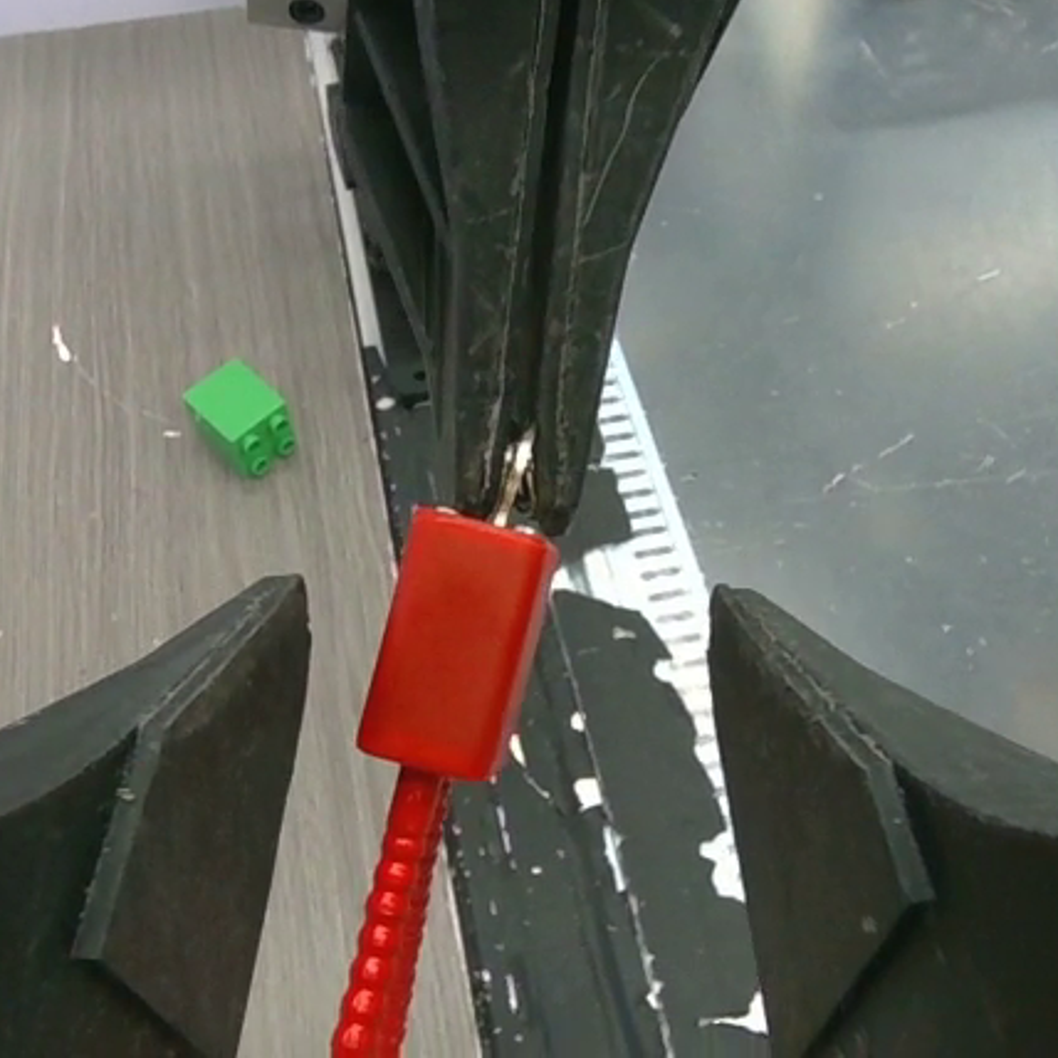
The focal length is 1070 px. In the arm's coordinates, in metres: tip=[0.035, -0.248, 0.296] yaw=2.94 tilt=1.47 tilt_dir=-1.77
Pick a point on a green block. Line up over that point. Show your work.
Green block: at (233, 404)
Where the gripper would land: (498, 599)
Gap right in the image ≈ -0.133 m
Gap up in the image ≈ 0.233 m
Image right, in the arm's axes = (cos(yaw), sin(yaw)) = (cos(2.94), sin(2.94)) = (-0.980, 0.200)
Image up, in the arm's axes = (-sin(yaw), cos(yaw)) = (-0.200, -0.980)
Move = gap right × image right + gap up × image up = -0.133 × (-0.980, 0.200) + 0.233 × (-0.200, -0.980) = (0.084, -0.255) m
Target = tip + move = (0.035, -0.248) + (0.084, -0.255) = (0.119, -0.503) m
Distance to move = √(0.084² + (-0.255)²) = 0.268 m
Lined up already (within 0.02 m)? 0.268 ≥ 0.02, so no
